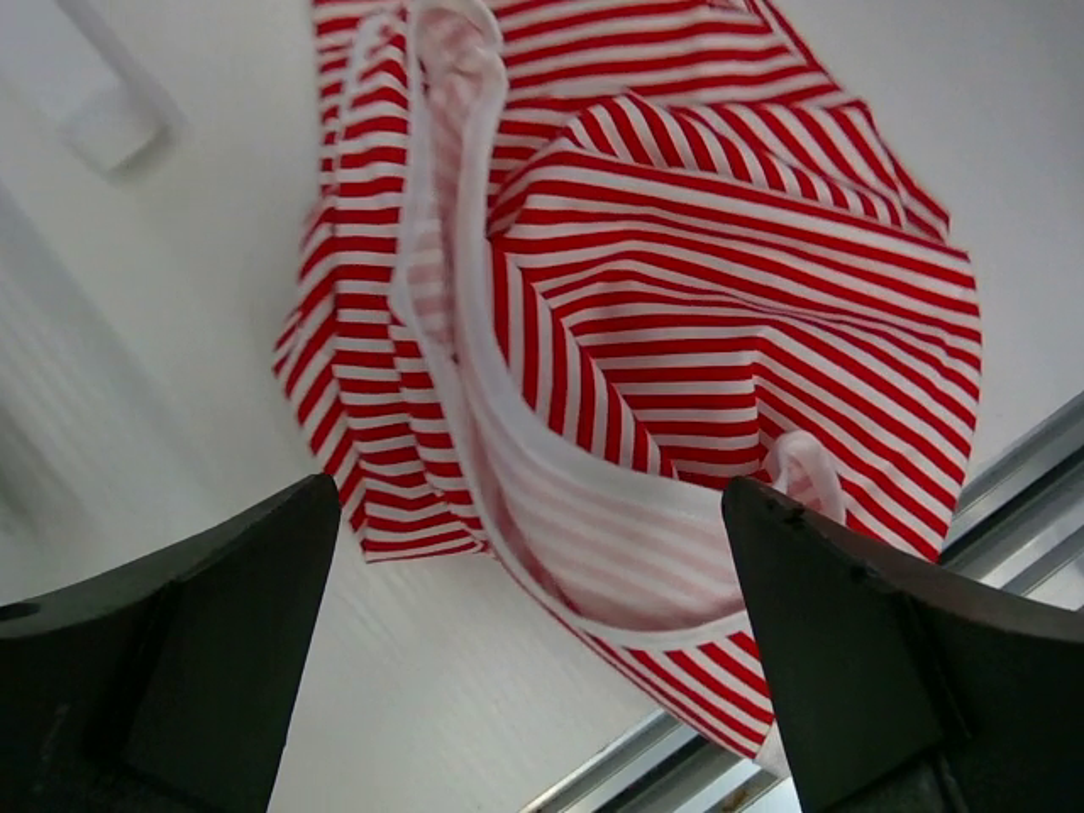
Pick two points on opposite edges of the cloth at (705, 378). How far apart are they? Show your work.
Physical span ~ 25.6 cm
Endpoints: (285, 333), (975, 408)
Span in pixels = sqrt((975 - 285)**2 + (408 - 333)**2) = 694 px
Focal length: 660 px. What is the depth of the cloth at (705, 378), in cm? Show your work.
Depth = focal length * physical span / span in pixels = 660 * 25.6 / 694 = 24.3 cm
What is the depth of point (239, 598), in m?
0.100
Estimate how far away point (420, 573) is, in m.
0.263
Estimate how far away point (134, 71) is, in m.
0.245
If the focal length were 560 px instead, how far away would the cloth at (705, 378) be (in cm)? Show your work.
Depth = focal length * physical span / span in pixels = 560 * 25.6 / 694 = 20.7 cm
